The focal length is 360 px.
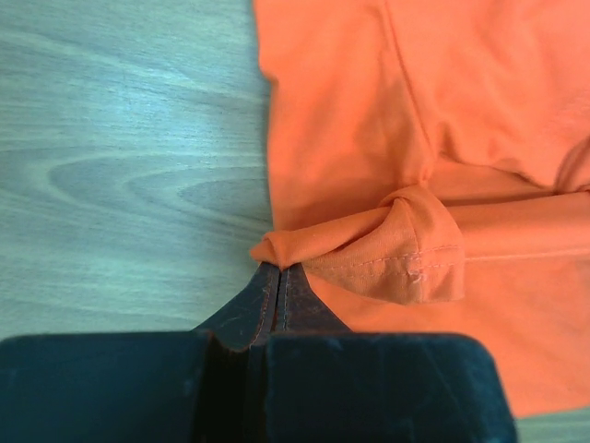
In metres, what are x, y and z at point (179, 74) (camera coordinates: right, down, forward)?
(-0.051, -0.066, 0.156)

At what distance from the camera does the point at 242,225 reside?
0.177 m

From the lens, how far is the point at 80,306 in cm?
17.7

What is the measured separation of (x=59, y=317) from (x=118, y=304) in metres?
0.029

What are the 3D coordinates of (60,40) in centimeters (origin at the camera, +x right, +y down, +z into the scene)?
(-9.7, -7.6, 14.6)

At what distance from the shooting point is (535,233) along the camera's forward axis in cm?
17.3

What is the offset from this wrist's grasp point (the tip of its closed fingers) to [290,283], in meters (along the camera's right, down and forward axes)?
(0.004, 0.001, -0.038)

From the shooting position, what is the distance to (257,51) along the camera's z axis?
157 mm

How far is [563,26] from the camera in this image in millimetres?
156

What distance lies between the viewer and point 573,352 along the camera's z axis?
208 mm

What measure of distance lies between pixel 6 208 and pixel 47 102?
0.051 meters

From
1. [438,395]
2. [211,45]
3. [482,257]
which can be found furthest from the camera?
[482,257]

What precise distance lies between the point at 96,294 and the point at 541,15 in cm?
24.1

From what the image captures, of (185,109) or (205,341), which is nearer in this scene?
(205,341)

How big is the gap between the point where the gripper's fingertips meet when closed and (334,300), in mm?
50

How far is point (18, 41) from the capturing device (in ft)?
0.475

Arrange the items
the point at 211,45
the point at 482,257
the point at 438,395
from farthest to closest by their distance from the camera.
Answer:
the point at 482,257
the point at 211,45
the point at 438,395

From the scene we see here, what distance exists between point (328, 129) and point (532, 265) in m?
0.133

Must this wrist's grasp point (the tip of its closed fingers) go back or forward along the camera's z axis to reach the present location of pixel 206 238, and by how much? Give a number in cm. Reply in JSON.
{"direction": "forward", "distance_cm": 2.7}

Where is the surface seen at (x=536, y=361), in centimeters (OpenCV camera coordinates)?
(13.9, 7.8, 20.7)

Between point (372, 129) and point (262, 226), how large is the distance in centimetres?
7.0

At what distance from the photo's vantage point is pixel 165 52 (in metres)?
0.153

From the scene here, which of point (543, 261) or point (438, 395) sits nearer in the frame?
point (438, 395)

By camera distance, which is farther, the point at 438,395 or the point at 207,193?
the point at 207,193

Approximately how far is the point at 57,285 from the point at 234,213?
93 millimetres

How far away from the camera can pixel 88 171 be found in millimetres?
161

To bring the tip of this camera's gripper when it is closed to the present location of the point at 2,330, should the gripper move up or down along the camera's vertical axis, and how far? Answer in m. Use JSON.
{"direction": "down", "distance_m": 0.035}
